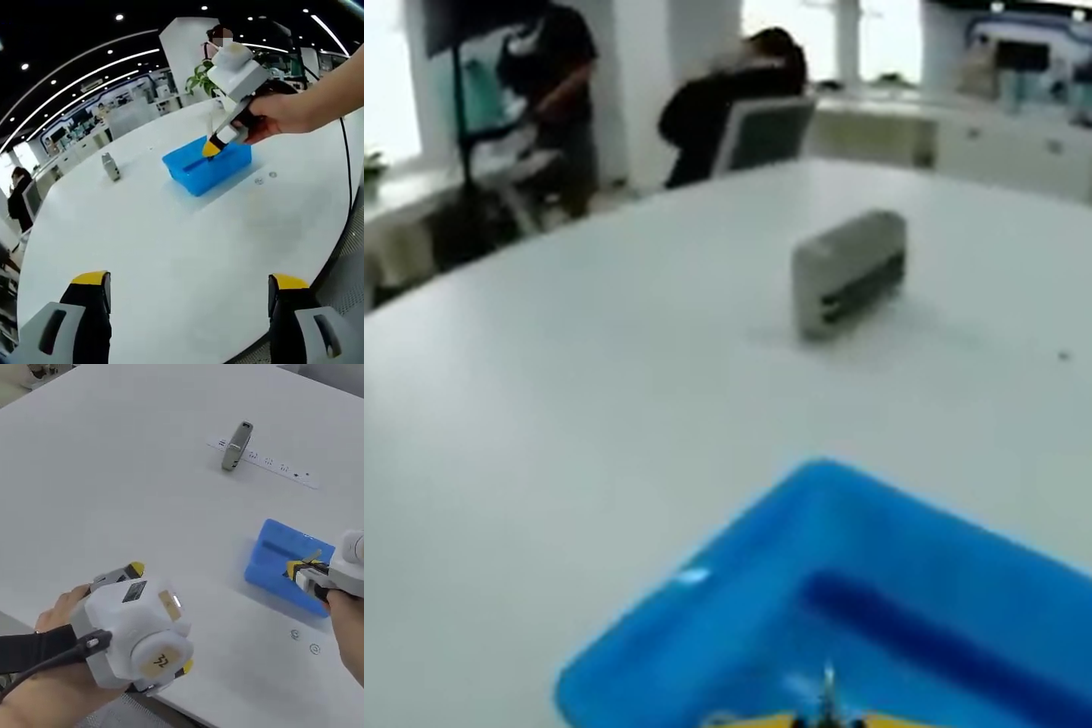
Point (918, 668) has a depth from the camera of 165 millimeters.
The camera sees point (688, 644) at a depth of 160 millimeters.
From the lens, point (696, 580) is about 160 millimeters away.
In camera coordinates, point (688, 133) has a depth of 1614 millimeters.
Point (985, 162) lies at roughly 2292 millimeters from the camera.
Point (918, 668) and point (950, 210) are 654 millimeters apart.
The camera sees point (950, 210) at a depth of 690 millimeters.
